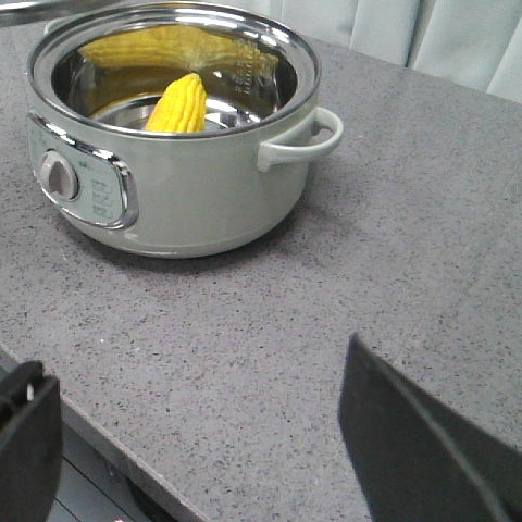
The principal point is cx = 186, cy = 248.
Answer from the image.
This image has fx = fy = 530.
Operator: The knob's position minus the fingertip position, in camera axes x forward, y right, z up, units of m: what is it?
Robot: (0.287, -0.100, 0.084)
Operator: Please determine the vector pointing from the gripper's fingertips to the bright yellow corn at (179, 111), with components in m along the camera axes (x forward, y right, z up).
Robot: (0.358, -0.009, 0.153)
